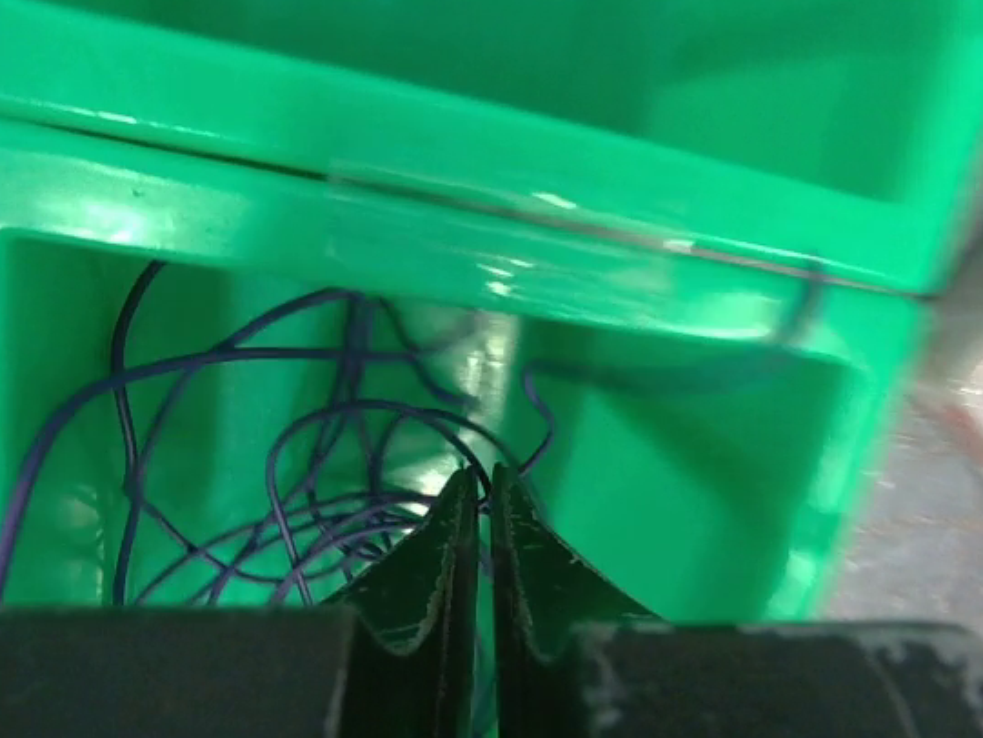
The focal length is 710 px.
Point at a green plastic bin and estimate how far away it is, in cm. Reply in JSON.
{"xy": [782, 111], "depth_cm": 11.2}
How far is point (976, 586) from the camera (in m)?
0.237
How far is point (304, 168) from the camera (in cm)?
7.1
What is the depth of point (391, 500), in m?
0.166
